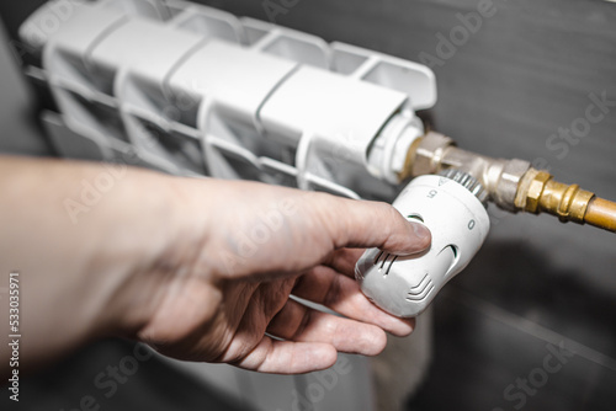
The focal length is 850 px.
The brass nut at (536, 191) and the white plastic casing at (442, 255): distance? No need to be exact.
It comes to 3 in.
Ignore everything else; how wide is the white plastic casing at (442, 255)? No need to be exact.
2 in, roughly.
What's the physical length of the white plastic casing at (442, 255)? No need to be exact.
I make the white plastic casing at (442, 255) about 3 in.
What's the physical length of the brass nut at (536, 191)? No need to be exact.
1 in, roughly.
